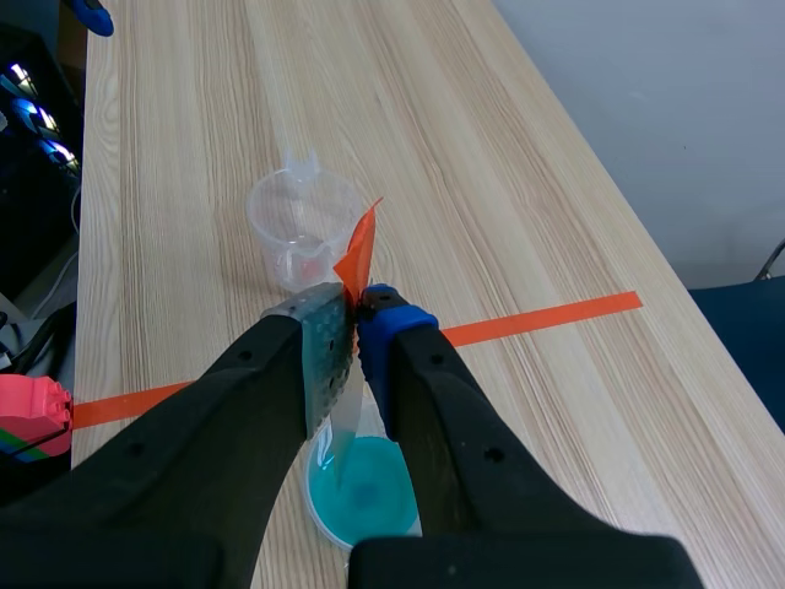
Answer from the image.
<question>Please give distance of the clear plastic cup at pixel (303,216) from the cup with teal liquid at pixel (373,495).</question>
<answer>11.1 inches</answer>
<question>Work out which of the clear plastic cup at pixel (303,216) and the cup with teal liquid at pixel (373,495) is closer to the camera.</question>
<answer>the cup with teal liquid</answer>
